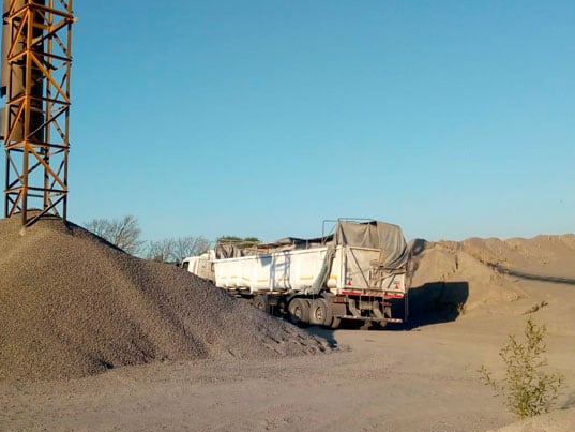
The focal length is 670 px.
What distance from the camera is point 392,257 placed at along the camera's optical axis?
79.6 ft

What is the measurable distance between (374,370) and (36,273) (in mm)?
7107

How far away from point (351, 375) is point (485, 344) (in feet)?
30.2

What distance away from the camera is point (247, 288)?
29047 mm

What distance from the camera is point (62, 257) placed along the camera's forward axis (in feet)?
46.2

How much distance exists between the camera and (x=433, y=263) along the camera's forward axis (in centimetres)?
3380

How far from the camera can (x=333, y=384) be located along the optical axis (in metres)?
11.4

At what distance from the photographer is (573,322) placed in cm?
2410

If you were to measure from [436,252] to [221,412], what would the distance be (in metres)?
27.2

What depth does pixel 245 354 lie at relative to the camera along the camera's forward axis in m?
14.1

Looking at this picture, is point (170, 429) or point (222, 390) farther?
point (222, 390)

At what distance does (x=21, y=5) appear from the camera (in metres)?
16.8

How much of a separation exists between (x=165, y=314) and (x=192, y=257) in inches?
820

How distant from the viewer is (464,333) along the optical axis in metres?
24.3

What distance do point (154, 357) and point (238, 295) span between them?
17073 millimetres

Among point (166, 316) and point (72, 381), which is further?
point (166, 316)

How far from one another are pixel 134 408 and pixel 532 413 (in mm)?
4943

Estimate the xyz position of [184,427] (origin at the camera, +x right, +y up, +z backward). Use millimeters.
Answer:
(-1202, -2468, -7704)

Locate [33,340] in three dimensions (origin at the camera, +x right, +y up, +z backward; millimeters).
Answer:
(-4354, -2132, -11217)

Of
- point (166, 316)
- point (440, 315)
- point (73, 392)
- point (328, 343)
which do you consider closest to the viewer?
point (73, 392)

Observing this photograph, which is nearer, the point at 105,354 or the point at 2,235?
the point at 105,354

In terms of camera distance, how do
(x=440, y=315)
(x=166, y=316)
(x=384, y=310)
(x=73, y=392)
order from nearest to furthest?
(x=73, y=392)
(x=166, y=316)
(x=384, y=310)
(x=440, y=315)

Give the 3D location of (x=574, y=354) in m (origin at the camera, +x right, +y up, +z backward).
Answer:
(7.71, -3.72, -18.19)
